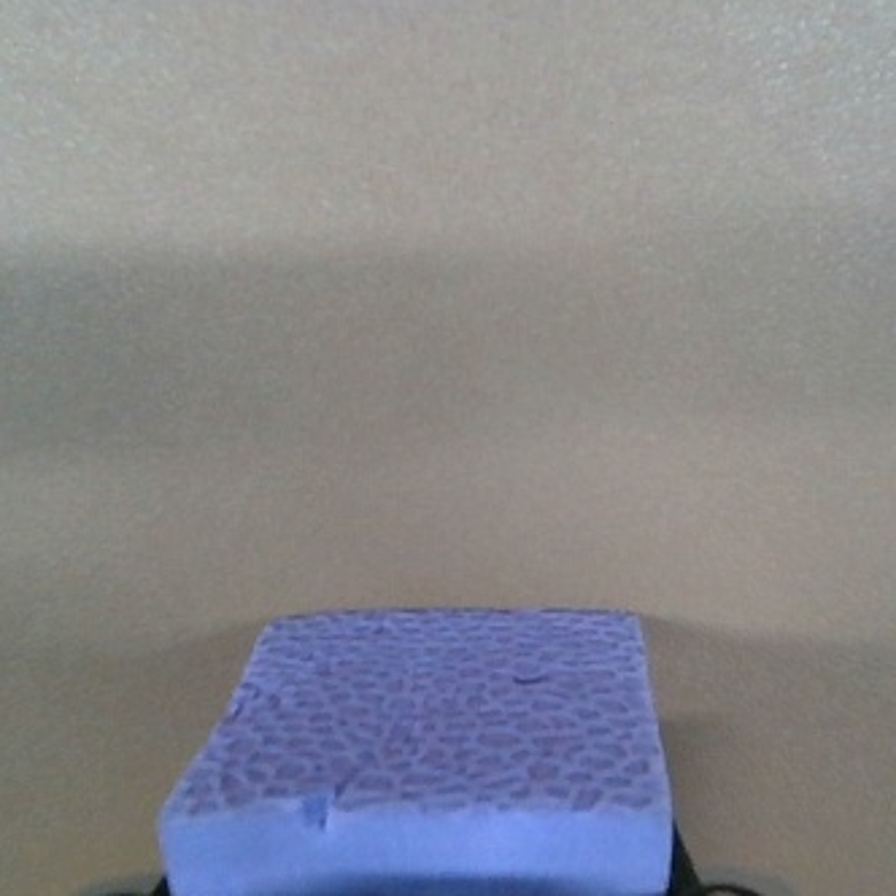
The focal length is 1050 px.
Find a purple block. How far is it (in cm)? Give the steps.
Position in the image: (416, 829)
Opposite edges: (163, 840), (670, 840)
Size in the image = 670 - 163 = 507 px
Actual size ~ 5.6 cm
Distance from the camera = focal length * actual size / size in the image = 1050 * 5.6 / 507 = 11.6 cm
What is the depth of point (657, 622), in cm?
16.8
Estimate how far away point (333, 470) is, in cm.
16.4
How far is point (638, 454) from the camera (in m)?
0.162
